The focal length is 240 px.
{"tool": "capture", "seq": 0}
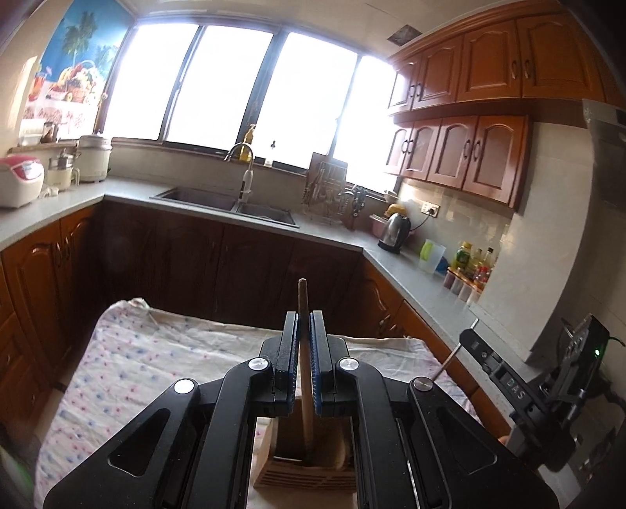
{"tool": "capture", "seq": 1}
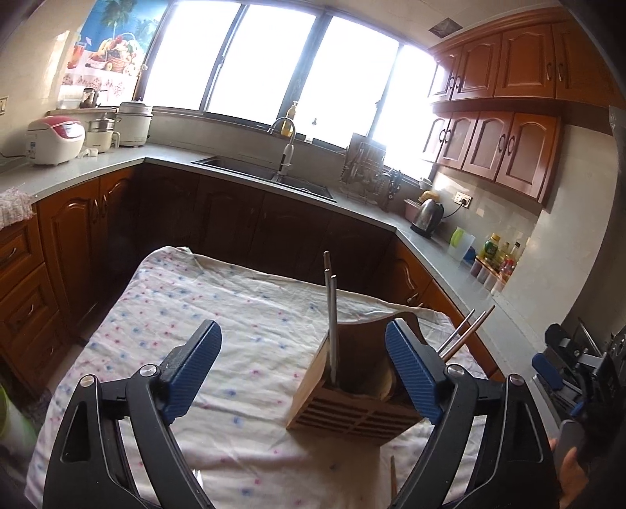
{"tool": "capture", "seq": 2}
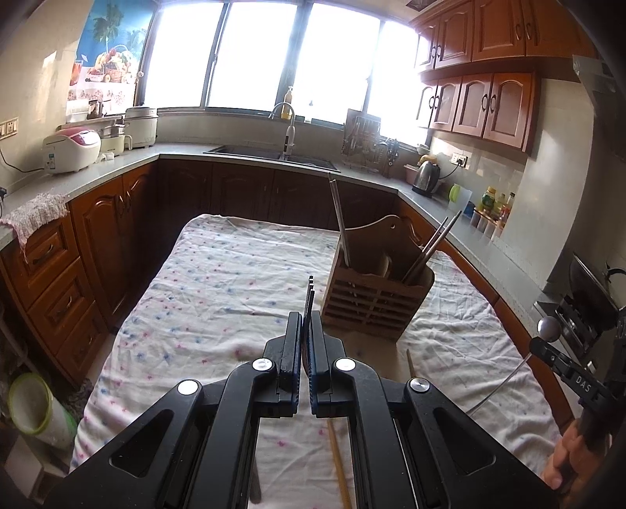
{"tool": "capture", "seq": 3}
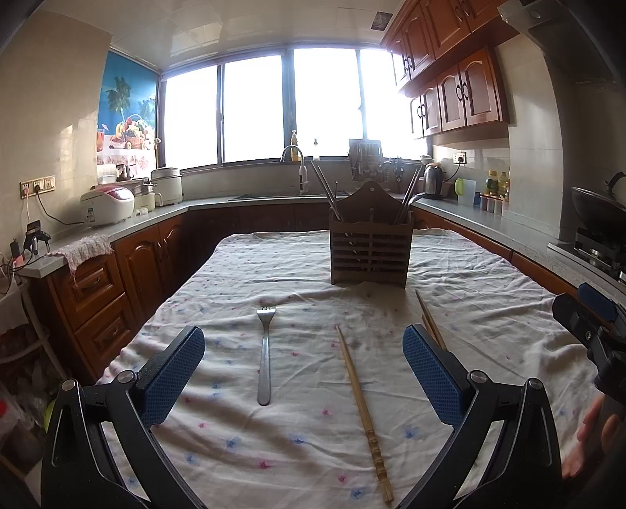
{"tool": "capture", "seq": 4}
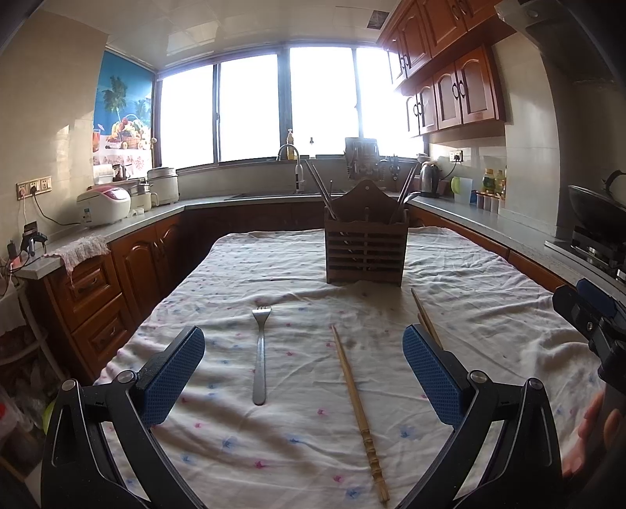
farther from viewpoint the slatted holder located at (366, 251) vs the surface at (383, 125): The surface at (383, 125).
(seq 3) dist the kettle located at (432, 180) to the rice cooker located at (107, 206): 6.4 ft.
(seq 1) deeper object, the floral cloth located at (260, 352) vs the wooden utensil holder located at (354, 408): The floral cloth.
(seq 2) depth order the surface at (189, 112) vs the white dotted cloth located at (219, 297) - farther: The surface at (189, 112).
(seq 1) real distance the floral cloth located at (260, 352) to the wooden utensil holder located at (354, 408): 0.6 ft.
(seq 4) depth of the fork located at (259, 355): 0.9 ft.
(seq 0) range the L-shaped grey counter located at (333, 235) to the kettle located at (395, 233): 1.2 ft.
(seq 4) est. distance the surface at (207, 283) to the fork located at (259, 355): 0.8 ft.
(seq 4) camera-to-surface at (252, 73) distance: 5.8 ft.
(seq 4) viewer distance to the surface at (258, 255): 1.9 ft.
